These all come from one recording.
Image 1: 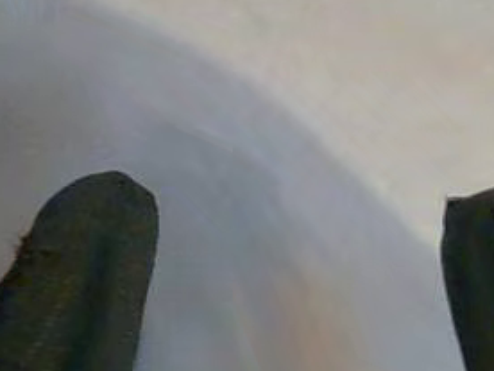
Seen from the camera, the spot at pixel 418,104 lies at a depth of 68.7 cm.
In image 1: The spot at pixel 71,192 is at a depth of 9.2 cm.
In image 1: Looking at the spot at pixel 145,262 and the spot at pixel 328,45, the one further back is the spot at pixel 328,45.
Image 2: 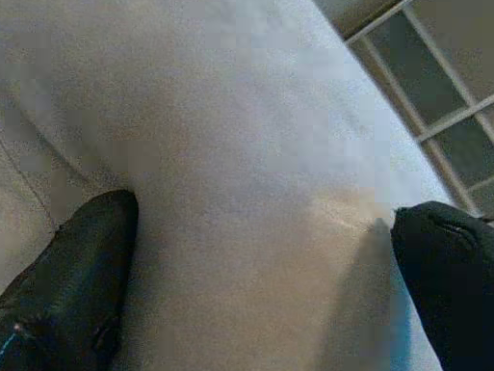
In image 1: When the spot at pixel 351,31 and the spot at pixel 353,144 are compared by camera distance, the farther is the spot at pixel 351,31.
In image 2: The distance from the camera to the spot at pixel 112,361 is 7.8 cm.
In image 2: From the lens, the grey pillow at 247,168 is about 8.9 cm away.
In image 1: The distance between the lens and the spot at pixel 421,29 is 86.7 cm.
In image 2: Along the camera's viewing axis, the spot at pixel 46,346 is 5.8 cm out.
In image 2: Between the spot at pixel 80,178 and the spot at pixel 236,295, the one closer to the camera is the spot at pixel 236,295.
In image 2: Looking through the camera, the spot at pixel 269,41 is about 11.2 cm away.
